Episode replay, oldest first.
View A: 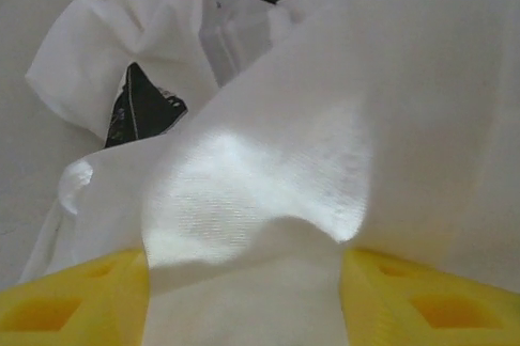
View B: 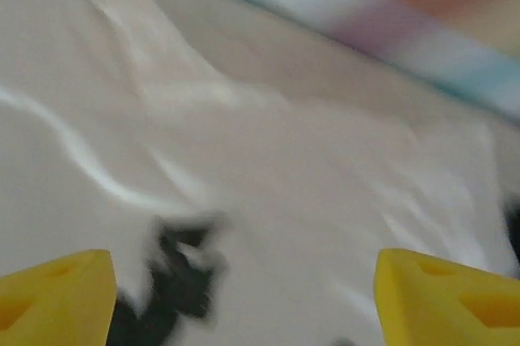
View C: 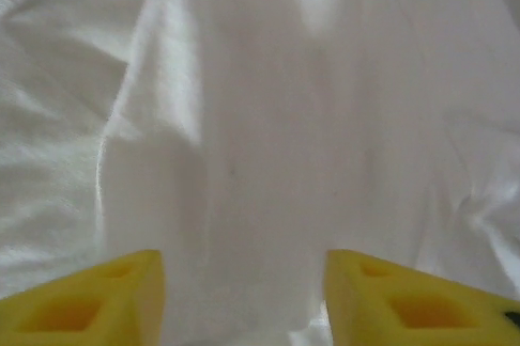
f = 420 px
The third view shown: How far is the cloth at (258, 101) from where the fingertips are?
8.5 centimetres.

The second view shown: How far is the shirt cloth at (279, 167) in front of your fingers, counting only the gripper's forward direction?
24.3 centimetres.

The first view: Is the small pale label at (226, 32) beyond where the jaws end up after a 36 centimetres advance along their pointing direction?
No.

